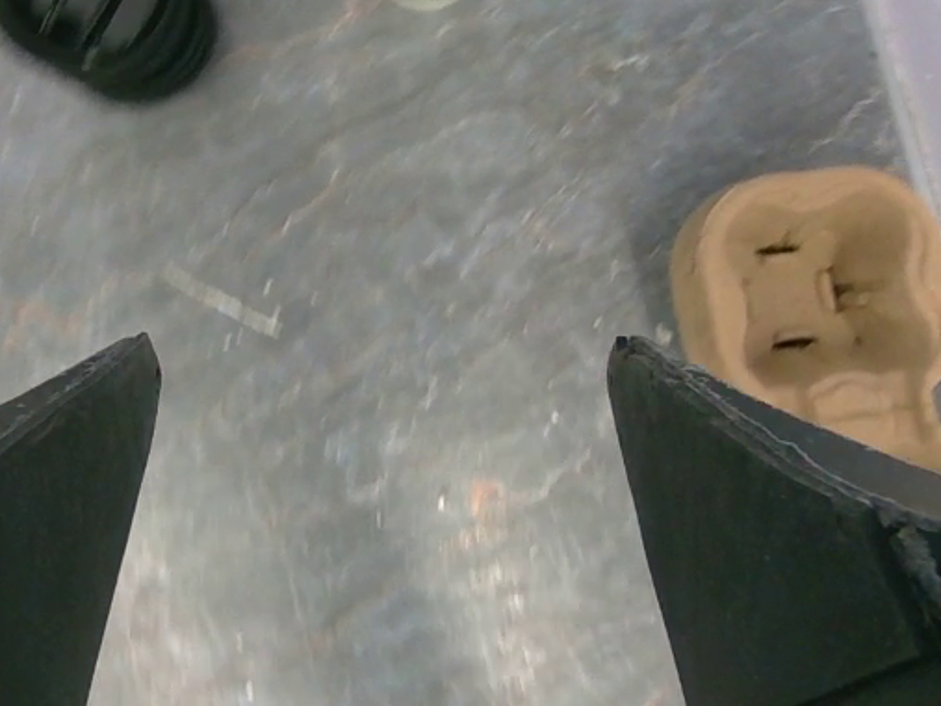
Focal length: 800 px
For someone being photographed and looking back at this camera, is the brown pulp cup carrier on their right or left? Left.
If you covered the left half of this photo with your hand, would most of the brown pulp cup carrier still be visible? Yes.
